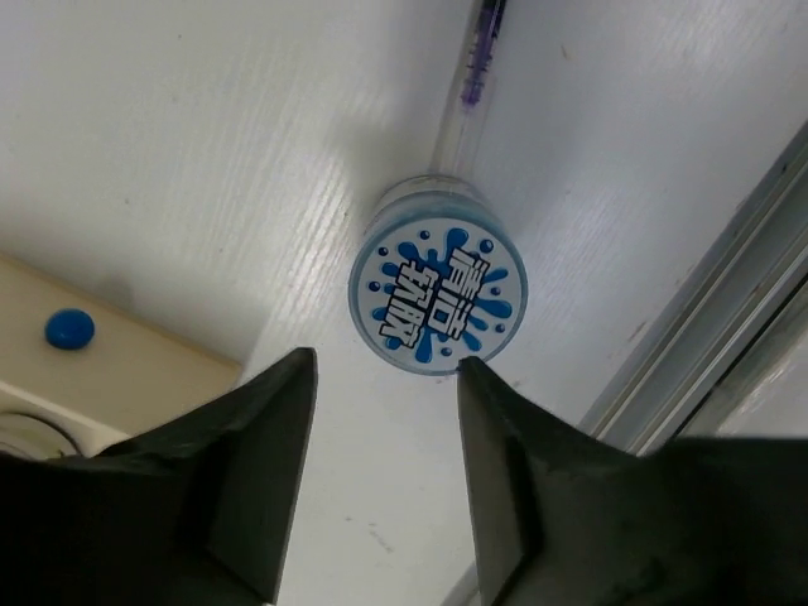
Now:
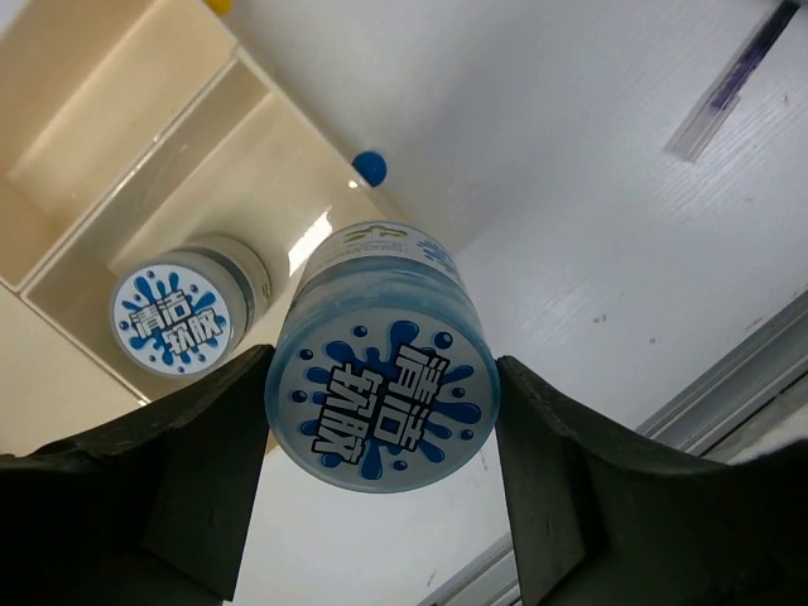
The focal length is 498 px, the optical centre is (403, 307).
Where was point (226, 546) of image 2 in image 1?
on the gripper
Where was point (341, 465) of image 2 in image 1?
moved
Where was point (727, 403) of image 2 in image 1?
[642, 422]
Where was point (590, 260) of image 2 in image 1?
hidden
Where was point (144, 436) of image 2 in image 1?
on the gripper
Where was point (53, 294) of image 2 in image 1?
out of view
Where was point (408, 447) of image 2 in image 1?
moved
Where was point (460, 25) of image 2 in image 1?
[118, 117]
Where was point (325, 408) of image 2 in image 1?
moved
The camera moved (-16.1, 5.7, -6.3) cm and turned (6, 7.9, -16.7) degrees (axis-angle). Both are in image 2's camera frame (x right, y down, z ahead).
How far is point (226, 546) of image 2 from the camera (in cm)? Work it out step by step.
Same point in image 1: it moves with the camera, so can't triangulate
Depth by eye ≈ 10.5 cm
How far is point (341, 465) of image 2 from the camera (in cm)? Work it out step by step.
Same point in image 1: it moved, so can't triangulate
Depth by eye ≈ 13.4 cm
